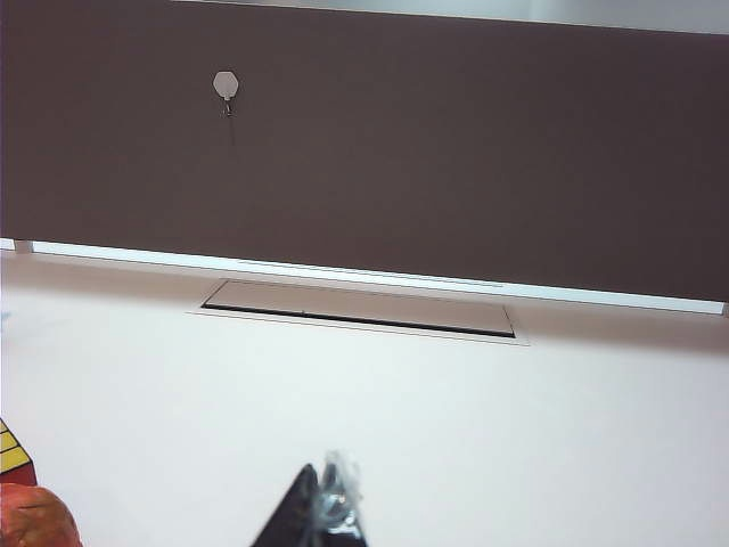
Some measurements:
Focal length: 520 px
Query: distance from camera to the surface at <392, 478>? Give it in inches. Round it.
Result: 15 in.
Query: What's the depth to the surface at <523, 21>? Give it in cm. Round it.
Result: Roughly 60 cm.
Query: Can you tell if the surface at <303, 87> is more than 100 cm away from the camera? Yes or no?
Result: No
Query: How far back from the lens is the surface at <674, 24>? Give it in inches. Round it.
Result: The camera is 27 in from the surface at <674, 24>.
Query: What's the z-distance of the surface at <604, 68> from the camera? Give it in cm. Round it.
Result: Estimated at 61 cm.
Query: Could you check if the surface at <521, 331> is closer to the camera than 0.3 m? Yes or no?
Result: No
